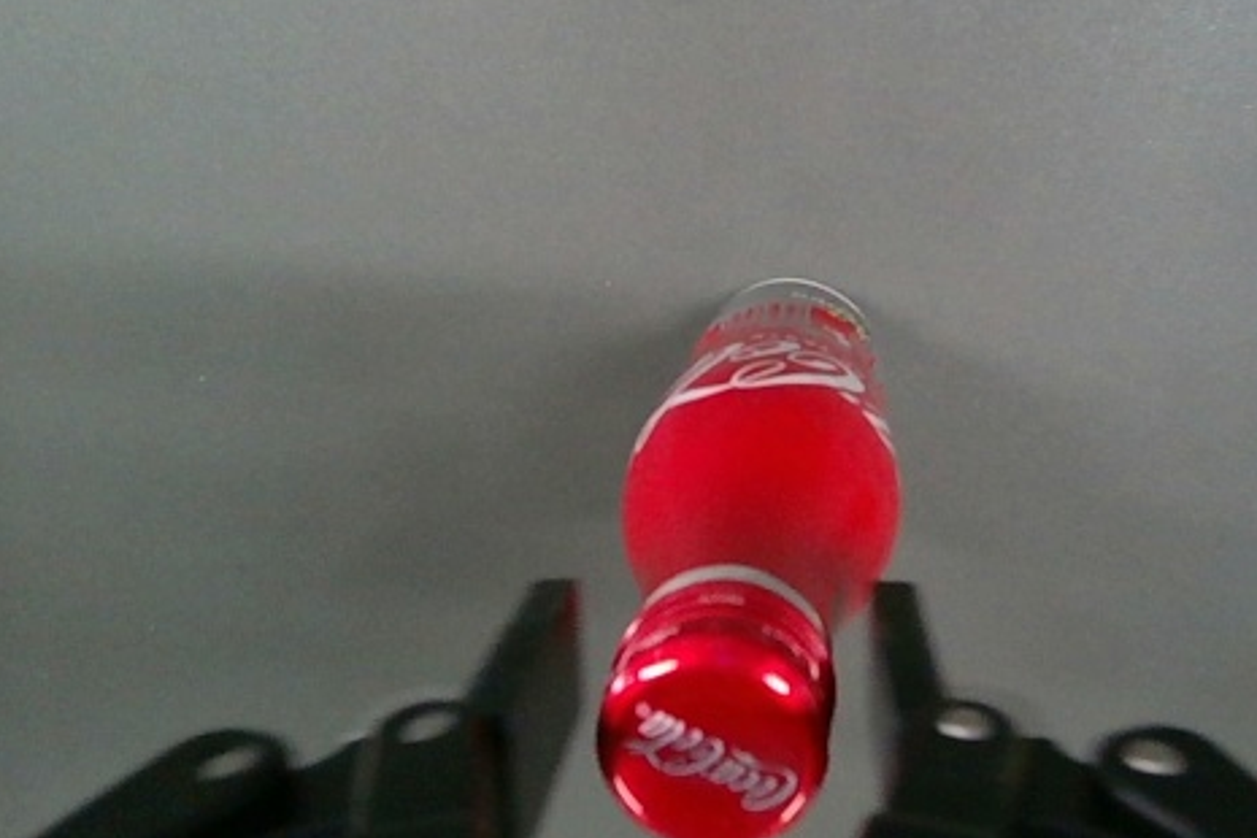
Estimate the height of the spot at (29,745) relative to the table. Roughly 0 mm.
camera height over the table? Roughly 295 mm.
